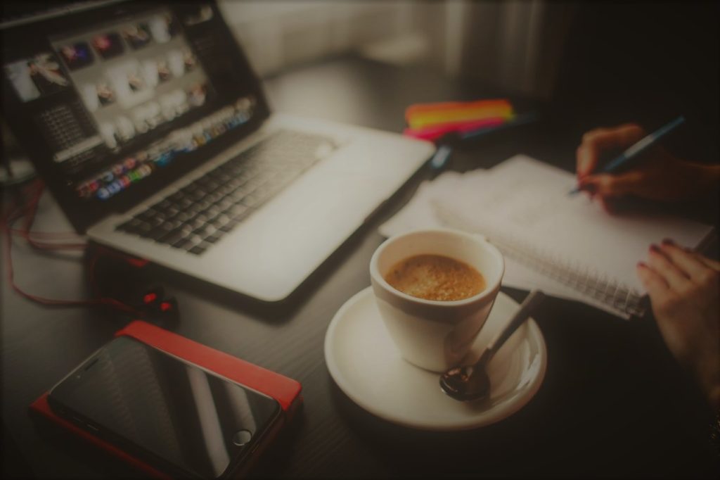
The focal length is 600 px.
The laptop keyboard at pixel 228,193 is farther from the camera than the smartphone at pixel 166,409 by 22 centimetres.
Looking at point 679,345 and the white ceramic cup at pixel 435,318, the camera sits closer to the white ceramic cup at pixel 435,318.
The camera is separated from the notebook at pixel 550,230 by 52 centimetres.
The red phone case at pixel 205,361 has a depth from the camera of 42 centimetres.
